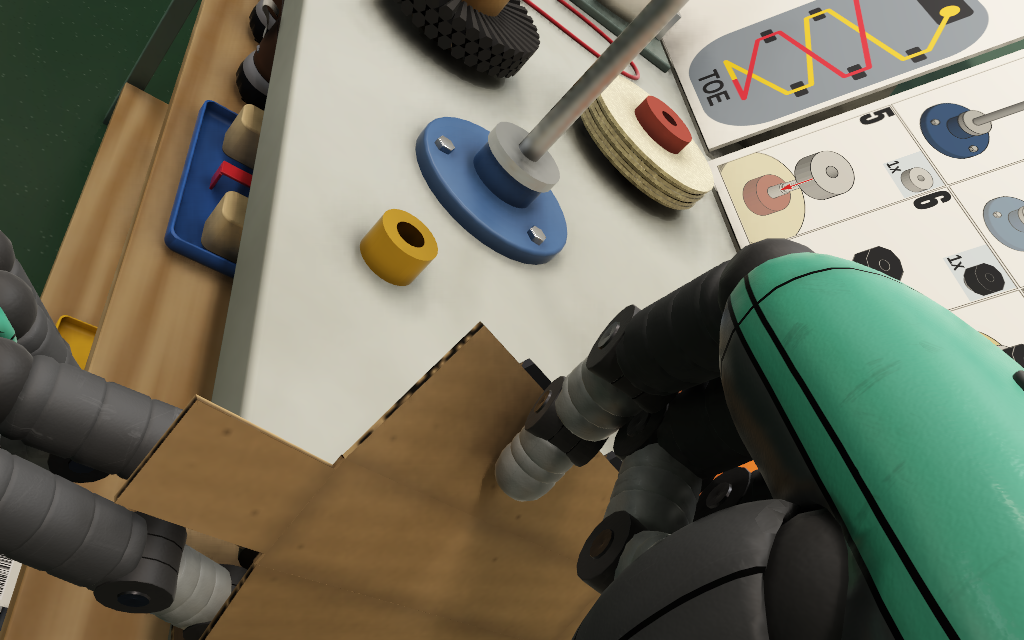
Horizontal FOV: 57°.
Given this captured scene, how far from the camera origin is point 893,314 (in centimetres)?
11.3

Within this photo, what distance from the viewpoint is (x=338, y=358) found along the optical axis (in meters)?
0.317

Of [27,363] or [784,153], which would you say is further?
[784,153]

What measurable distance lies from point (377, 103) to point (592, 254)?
0.451ft

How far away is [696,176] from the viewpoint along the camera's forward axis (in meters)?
0.598

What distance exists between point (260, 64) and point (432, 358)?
0.739 meters

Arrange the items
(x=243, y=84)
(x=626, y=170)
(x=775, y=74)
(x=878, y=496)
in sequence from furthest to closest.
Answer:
1. (x=243, y=84)
2. (x=775, y=74)
3. (x=626, y=170)
4. (x=878, y=496)

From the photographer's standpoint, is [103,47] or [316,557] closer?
[316,557]

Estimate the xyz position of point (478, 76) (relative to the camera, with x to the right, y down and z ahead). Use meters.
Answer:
(-0.020, -0.143, 0.548)

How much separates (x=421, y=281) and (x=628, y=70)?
44.5 centimetres

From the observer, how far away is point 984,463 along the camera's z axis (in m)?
0.087

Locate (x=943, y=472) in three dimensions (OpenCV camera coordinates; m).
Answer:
(0.041, 0.014, 0.088)

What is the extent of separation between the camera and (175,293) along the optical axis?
77.7cm

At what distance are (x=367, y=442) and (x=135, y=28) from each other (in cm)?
189.0

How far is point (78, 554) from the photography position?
180 millimetres

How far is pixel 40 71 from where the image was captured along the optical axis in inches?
62.51

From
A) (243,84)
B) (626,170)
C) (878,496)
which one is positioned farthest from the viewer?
(243,84)

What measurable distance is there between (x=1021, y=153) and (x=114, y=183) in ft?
3.981

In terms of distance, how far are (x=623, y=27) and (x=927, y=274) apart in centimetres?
35.4

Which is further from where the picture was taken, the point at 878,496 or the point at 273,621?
the point at 273,621

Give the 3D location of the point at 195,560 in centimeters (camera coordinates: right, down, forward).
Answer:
(-6.8, 5.2, 20.2)

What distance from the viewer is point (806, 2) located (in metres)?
0.834

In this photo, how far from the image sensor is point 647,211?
592 mm
